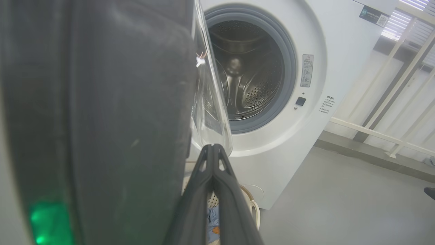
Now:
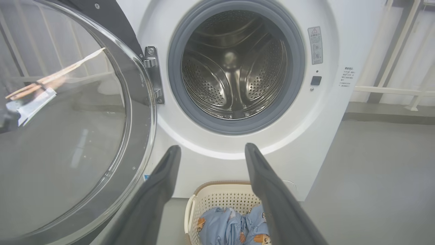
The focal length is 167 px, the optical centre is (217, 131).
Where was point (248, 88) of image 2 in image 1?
[245, 96]
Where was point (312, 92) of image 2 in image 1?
[295, 111]
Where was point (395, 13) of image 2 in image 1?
[395, 65]
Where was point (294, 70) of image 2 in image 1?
[283, 87]
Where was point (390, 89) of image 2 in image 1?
[375, 132]
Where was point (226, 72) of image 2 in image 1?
[228, 76]
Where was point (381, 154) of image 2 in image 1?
[351, 188]
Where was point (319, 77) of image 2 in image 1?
[304, 99]
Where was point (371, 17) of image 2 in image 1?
[358, 58]
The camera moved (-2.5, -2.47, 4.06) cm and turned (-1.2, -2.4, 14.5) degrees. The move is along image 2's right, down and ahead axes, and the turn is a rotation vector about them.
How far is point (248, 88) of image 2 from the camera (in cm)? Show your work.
Same point in image 1: (245, 96)
Lens distortion: small
Corrected for the turn = (245, 96) rotated by (1.2, 2.4, -14.5) degrees = (242, 85)
Parallax in x = 242 - 248 = -6 px, too small to triangulate
Depth by eye ~ 77.5 cm
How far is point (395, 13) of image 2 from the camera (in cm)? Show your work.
Same point in image 1: (395, 65)
Lens distortion: too large to triangulate
Depth by eye ~ 105.2 cm
